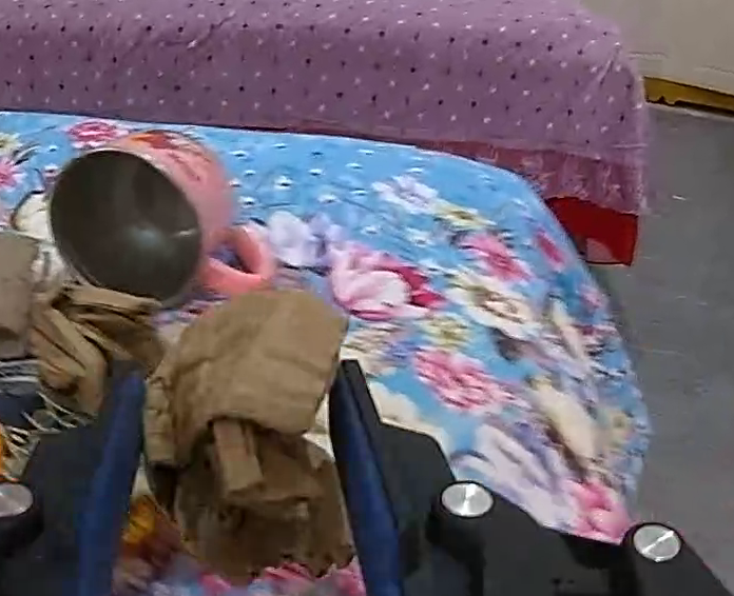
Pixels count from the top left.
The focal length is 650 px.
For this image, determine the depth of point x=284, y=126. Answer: Roughly 0.968 meters from the viewpoint.
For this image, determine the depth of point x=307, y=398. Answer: Roughly 0.107 meters from the viewpoint.
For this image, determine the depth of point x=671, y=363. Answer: Roughly 1.102 meters from the viewpoint.
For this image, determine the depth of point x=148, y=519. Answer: Roughly 0.185 meters from the viewpoint.
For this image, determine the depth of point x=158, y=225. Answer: Roughly 0.283 meters from the viewpoint.
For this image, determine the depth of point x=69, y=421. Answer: Roughly 0.212 meters from the viewpoint.
